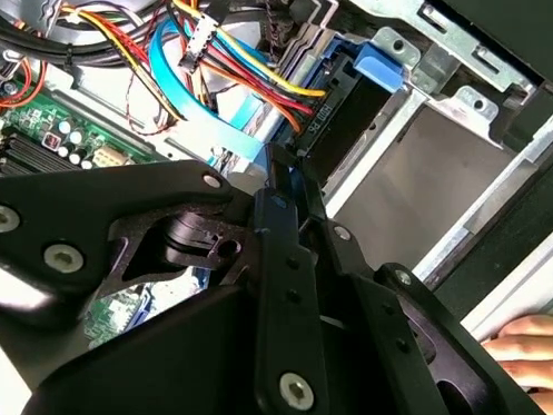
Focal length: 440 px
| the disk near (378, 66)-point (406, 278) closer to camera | point (406, 278) |
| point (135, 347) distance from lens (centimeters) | 6.8 |
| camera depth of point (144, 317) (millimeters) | 360 |
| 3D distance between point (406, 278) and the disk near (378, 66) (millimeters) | 69 |
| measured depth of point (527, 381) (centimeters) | 37.0 |
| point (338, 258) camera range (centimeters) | 11.4 |
